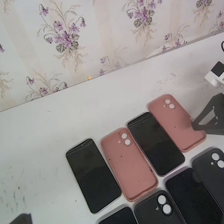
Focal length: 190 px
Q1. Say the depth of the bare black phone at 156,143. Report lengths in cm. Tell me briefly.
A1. The bare black phone at 156,143 sits 45.2 centimeters from the camera.

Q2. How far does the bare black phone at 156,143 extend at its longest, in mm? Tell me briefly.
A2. The physical length of the bare black phone at 156,143 comes to roughly 144 millimeters.

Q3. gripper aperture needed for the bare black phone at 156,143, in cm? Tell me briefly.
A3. To fit around the bare black phone at 156,143, the fingers should spread 7.1 centimeters.

